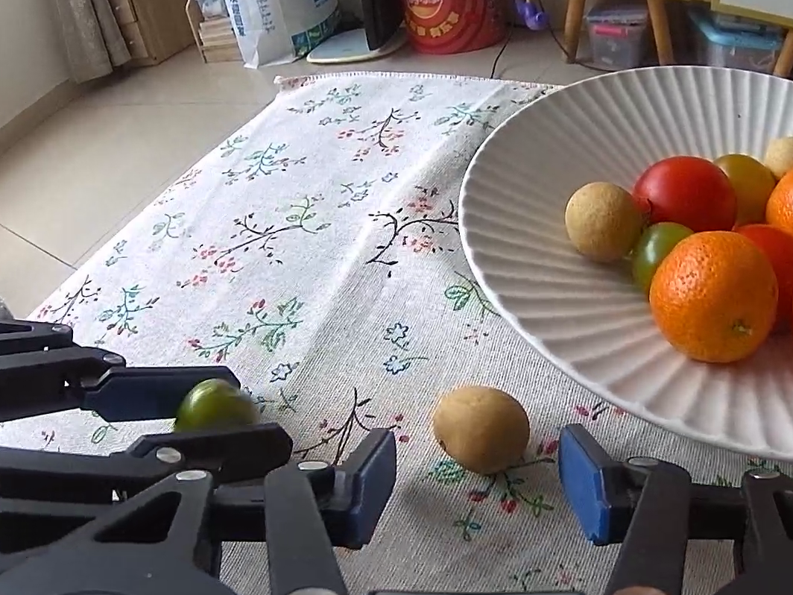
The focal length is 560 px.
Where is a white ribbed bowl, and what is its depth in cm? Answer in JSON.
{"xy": [546, 312], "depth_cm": 15.1}
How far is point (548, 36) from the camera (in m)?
1.196
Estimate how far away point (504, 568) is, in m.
0.139
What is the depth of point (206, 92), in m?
1.326
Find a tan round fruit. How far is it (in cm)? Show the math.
Position in the image: (482, 429)
Endpoints: (436, 405), (526, 451)
Span in the image = √((526 - 436)² + (451 - 405)²) = 101 px
Physical span ≈ 2.8 cm
Distance = focal length · physical span / span in the image = 560 · 2.8 / 101 = 15.5 cm
